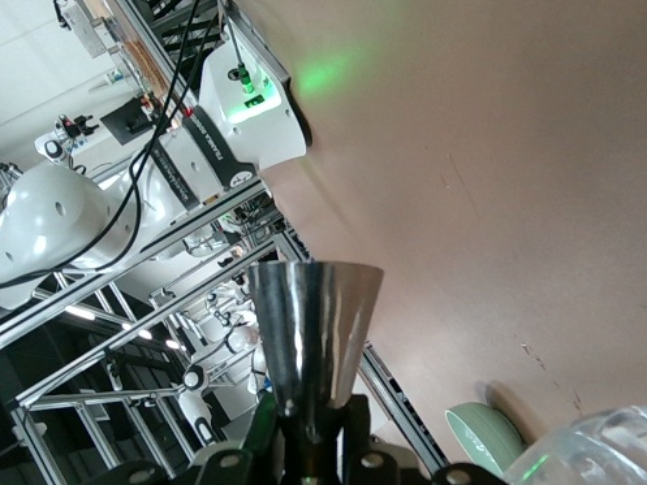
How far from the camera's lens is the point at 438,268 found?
1.927 ft

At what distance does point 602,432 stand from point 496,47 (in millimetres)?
225

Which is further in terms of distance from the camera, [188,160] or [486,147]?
[188,160]

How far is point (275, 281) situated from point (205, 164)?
60.6 cm

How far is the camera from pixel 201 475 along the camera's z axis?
0.113 m

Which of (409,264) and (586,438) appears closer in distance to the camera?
(586,438)

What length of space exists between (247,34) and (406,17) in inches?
16.33

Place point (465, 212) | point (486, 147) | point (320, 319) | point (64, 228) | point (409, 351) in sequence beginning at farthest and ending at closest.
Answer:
point (409, 351) > point (64, 228) > point (465, 212) > point (486, 147) > point (320, 319)

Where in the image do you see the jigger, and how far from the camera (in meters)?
(314, 325), 0.136 meters

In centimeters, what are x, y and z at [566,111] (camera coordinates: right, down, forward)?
(13.3, -7.2, 27.0)

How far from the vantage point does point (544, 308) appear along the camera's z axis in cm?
41.3

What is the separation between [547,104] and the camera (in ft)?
0.922

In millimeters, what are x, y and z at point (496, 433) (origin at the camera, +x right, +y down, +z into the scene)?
(227, 251, 645)

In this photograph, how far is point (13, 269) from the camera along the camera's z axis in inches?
25.72

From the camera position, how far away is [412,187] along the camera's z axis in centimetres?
52.3

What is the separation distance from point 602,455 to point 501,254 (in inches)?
11.55

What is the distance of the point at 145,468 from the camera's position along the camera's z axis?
0.372ft

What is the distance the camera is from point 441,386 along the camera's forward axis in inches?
36.01
